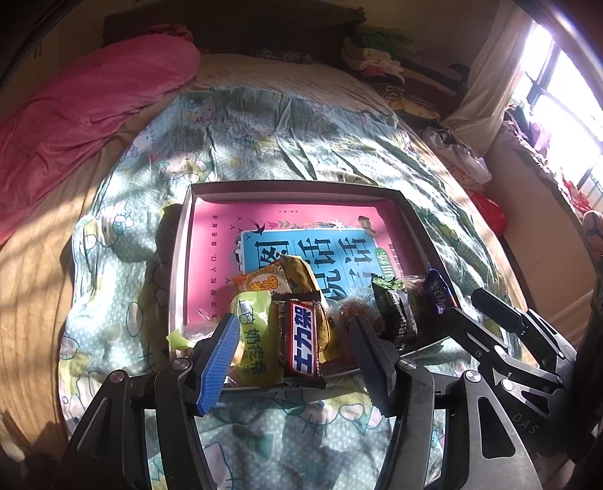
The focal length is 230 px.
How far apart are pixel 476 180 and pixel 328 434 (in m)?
1.492

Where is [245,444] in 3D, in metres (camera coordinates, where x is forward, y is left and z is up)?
(0.144, 0.042, -0.155)

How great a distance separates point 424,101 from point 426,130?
25.2 centimetres

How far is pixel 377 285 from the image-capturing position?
0.191m

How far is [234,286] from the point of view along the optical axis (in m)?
0.224

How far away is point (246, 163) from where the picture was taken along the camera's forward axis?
34.6cm

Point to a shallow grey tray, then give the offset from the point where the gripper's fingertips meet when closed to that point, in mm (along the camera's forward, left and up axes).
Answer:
(179, 264), offset (78, 115, 29)

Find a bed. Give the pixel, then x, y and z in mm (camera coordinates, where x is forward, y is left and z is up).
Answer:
(264, 124), at (429, 68, 280)

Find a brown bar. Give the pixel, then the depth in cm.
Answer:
(302, 339), 16.1 cm

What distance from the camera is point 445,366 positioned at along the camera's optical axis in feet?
0.697

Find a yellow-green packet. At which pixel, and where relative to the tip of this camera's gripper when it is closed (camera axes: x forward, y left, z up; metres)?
[256,339], offset (0.039, 0.031, -0.028)

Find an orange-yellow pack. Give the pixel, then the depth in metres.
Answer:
[279,279], 0.211 metres

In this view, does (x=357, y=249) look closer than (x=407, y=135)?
Yes

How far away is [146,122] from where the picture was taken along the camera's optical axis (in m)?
0.409

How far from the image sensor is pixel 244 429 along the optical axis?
0.152 meters

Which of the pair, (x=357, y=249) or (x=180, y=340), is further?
(x=357, y=249)

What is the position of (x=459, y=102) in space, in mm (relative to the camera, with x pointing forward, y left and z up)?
(1131, -1226, 1174)

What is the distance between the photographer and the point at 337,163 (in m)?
0.395

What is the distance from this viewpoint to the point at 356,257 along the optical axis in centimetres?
27.2

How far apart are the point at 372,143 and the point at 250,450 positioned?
616 mm

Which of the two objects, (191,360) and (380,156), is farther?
(380,156)

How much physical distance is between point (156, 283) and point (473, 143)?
188.2 cm
